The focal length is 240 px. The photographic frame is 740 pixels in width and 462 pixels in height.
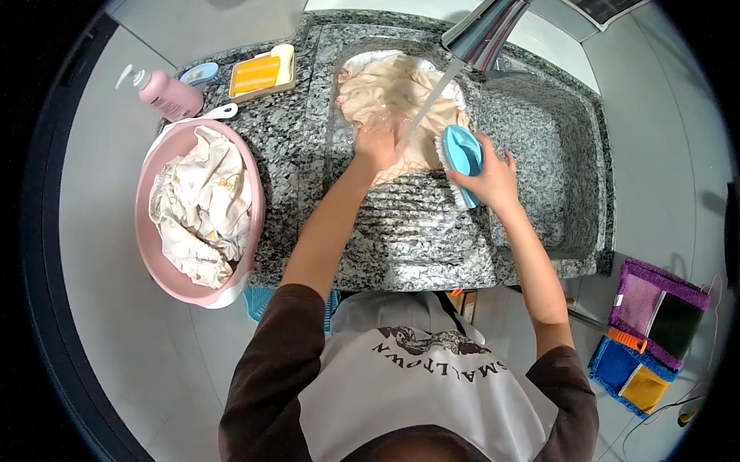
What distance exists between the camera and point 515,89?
48.0 cm

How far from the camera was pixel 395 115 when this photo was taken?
0.43m

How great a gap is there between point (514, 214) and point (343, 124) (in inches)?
13.97

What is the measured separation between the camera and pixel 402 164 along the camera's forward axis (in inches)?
17.25

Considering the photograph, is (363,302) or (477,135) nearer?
(477,135)

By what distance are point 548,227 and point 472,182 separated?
1.593 feet

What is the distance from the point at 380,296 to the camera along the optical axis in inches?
19.30

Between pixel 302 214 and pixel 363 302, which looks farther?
pixel 363 302

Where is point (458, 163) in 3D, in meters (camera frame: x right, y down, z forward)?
(0.121, -0.118, 0.352)

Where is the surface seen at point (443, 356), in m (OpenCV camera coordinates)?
(0.067, 0.132, 0.233)

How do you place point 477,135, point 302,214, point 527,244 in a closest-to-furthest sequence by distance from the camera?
point 527,244
point 477,135
point 302,214

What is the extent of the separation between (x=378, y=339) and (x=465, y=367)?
104 millimetres

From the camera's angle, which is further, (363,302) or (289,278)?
(363,302)

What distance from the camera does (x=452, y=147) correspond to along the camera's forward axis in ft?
1.13

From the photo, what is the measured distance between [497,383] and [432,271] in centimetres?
23.2

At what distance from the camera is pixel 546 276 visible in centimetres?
27.7

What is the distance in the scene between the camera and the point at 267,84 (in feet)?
1.00

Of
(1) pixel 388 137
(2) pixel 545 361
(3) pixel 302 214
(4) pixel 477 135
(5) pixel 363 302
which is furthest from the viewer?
(5) pixel 363 302

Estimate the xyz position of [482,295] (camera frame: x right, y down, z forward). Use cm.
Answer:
(55.2, 31.9, 119.9)

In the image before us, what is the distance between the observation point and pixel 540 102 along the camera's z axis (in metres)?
0.51

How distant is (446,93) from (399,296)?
1.467ft

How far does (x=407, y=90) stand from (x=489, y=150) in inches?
9.35

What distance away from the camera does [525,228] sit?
29.4 cm
